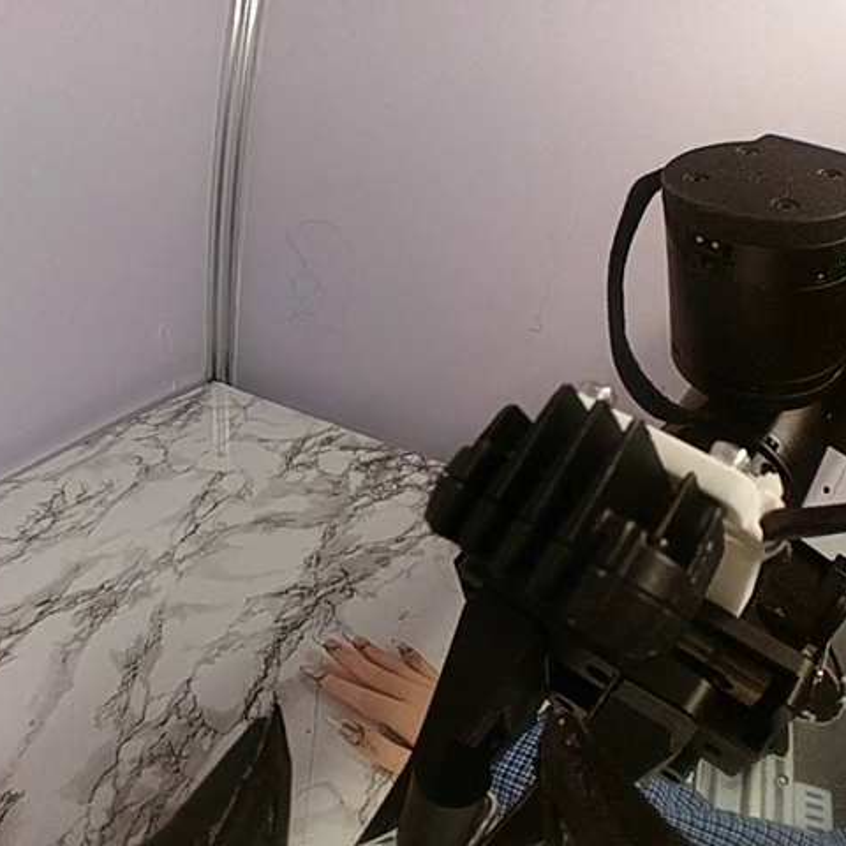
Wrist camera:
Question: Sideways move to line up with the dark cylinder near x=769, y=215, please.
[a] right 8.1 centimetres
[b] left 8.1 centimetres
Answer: a

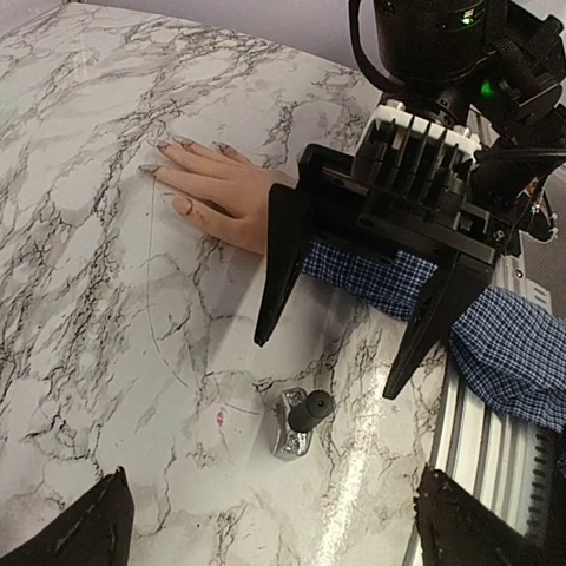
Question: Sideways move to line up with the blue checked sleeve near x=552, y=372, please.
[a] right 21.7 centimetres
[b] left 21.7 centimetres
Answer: a

